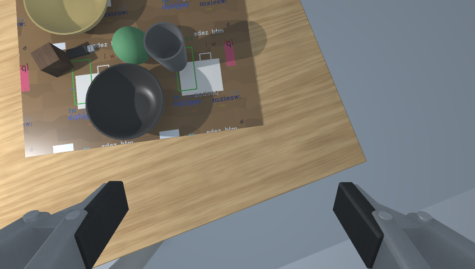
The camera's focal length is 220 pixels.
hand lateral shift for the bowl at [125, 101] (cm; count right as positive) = -21.1
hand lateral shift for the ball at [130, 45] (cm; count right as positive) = -17.7
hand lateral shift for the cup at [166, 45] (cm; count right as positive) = -12.7
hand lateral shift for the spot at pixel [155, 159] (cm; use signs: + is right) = -15.1
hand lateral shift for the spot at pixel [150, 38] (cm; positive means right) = -14.2
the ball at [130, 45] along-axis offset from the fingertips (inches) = 12.8
